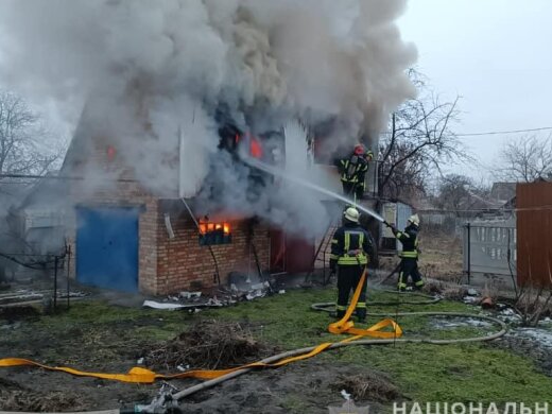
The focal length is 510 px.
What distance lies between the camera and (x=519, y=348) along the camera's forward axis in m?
6.74

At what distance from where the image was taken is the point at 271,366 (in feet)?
18.0

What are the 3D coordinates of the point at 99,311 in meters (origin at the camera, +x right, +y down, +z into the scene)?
(-3.00, 1.77, 8.51)

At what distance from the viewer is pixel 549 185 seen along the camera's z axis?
10.9 m

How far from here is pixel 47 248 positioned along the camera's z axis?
11.8 m

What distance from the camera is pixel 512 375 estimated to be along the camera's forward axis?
5535mm

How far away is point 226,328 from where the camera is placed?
19.9 feet

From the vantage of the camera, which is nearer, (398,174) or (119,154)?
(119,154)

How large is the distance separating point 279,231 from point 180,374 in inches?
287

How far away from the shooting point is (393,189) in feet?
72.8

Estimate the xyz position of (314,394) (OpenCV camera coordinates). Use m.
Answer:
(0.36, 1.75, 4.76)

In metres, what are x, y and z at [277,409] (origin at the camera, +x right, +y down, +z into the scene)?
(0.01, 1.75, 4.39)

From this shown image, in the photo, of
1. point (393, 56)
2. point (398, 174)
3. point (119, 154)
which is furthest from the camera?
point (398, 174)

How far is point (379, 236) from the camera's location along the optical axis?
14.8 meters

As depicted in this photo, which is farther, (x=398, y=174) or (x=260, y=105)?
(x=398, y=174)

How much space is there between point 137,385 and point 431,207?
35191 millimetres

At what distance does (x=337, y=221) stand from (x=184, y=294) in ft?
15.7

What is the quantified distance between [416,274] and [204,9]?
6843 millimetres

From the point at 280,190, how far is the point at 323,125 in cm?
248

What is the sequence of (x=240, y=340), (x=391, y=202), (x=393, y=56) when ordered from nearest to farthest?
(x=240, y=340) < (x=393, y=56) < (x=391, y=202)

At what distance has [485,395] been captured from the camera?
4875mm

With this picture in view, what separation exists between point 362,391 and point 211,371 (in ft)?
5.02

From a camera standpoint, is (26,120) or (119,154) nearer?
(119,154)
